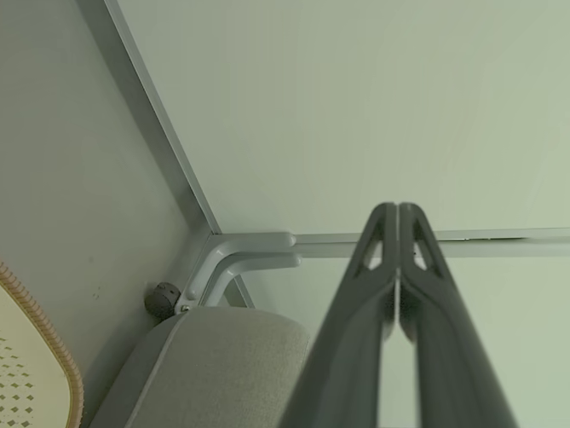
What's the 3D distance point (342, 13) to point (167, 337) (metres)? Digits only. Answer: 0.543
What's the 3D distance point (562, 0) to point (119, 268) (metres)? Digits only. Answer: 0.768
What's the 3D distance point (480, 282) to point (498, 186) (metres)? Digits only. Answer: 0.264
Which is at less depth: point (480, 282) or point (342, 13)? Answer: point (342, 13)
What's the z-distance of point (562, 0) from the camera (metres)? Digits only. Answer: 0.466
